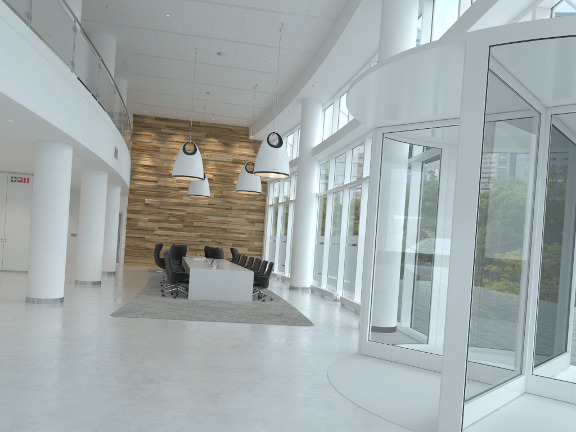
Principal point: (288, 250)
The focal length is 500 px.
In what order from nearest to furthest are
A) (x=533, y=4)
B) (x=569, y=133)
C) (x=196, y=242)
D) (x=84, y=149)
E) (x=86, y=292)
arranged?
(x=569, y=133), (x=533, y=4), (x=84, y=149), (x=86, y=292), (x=196, y=242)

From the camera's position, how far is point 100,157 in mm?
11243

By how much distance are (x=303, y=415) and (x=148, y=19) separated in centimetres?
1122

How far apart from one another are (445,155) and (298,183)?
10.1 m

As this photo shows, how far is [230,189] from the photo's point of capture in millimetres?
22910

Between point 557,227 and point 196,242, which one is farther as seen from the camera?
point 196,242

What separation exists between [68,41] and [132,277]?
918 cm

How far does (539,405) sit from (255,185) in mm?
13658

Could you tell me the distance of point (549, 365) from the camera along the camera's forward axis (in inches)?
139

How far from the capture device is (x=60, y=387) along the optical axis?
4.57m

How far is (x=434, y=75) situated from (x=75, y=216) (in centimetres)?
1998

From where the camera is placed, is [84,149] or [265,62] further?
[265,62]

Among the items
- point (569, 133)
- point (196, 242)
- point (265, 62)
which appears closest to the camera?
point (569, 133)

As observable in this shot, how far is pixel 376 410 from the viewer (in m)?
4.50

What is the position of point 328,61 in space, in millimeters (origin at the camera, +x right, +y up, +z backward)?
(1022, 4802, -12676)

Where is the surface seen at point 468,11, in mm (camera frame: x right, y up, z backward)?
(2281, 3015, -6292)

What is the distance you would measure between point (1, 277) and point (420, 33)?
12345 millimetres

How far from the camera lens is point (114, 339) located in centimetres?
677

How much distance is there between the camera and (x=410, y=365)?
6.37 m

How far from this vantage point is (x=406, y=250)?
6.51m

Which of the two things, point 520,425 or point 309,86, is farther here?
point 309,86

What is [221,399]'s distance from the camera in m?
4.53

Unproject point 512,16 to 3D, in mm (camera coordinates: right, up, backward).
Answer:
(2632, 2740, -5842)
